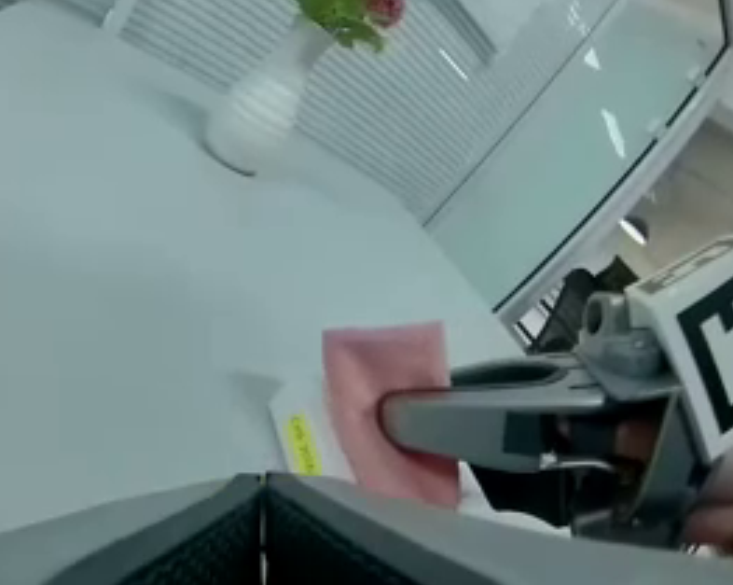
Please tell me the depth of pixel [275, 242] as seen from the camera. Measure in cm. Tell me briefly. Somewhere near 41.8 centimeters.
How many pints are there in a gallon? Eight pints
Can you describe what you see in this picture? A gripper holds a pink cloth beside a white object with a yellow label on a white table, with a white vase of flowers and glass panels in the background.
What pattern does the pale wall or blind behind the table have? Thin parallel lines
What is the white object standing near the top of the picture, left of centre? A vase
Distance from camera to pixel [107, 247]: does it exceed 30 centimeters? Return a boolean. false
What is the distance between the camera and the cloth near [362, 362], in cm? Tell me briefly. Estimated at 21.9 centimeters.
